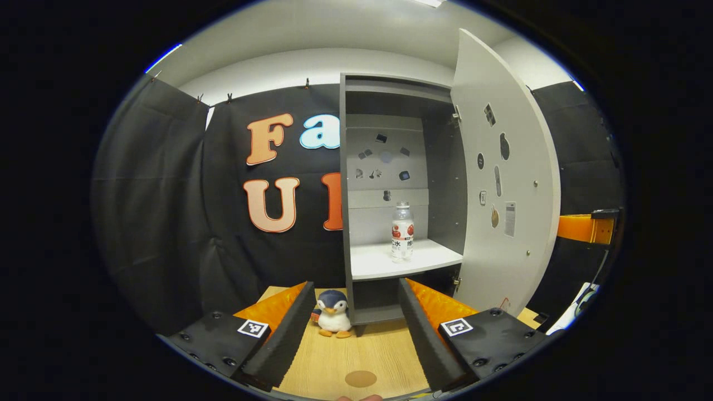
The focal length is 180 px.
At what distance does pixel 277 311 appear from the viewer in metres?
0.091

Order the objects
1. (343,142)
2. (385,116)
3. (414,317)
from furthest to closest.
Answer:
(385,116), (343,142), (414,317)

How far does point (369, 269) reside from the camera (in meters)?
0.447

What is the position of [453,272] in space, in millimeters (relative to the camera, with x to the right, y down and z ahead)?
(328, 265, 489)

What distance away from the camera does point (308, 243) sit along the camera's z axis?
856 mm

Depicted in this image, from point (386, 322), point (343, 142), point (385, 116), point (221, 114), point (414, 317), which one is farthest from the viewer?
point (221, 114)

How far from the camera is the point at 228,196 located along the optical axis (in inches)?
32.25

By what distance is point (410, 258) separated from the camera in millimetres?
494

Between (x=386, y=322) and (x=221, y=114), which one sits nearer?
(x=386, y=322)

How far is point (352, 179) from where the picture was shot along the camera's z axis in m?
0.698

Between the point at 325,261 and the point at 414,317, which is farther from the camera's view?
the point at 325,261

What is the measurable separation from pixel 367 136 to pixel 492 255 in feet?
2.159

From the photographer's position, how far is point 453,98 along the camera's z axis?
41.4 cm

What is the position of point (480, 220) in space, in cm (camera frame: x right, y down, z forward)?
(32.8, 5.1, 37.9)

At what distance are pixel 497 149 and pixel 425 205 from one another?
0.448 metres

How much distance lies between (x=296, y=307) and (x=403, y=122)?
2.689ft

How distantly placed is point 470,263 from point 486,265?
65 millimetres

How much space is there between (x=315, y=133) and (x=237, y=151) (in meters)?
0.472

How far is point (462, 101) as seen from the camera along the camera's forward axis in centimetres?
37.9

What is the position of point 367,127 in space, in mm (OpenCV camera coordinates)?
(55, -365, 693)

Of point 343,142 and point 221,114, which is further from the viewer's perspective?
point 221,114

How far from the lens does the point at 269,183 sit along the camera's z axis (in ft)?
2.747

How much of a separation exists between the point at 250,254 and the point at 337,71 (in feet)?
4.681
